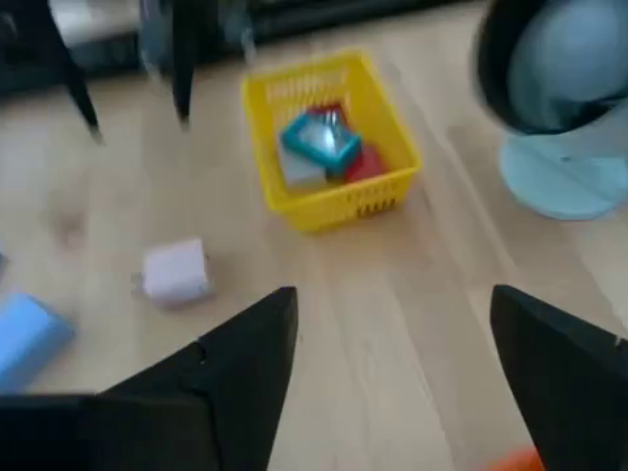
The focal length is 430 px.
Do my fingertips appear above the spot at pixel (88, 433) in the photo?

Yes.

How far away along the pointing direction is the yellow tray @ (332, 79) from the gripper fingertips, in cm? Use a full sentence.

To be level with the yellow tray @ (332, 79), the gripper must still advance 32.4 cm.

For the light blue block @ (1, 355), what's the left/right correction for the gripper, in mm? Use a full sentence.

Taken left-right from the claw, the light blue block @ (1, 355) is located 250 mm to the left.

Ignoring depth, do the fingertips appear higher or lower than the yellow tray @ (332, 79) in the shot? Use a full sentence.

In the shot, the fingertips appear lower than the yellow tray @ (332, 79).

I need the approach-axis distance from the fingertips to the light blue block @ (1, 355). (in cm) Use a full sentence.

Counting only the direction the gripper points, the light blue block @ (1, 355) is ahead of the jaw tips by 13.8 cm.

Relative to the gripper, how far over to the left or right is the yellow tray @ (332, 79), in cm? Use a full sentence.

Centering the tool tip on the yellow tray @ (332, 79) calls for a sideways translation of 3.6 cm to the left.

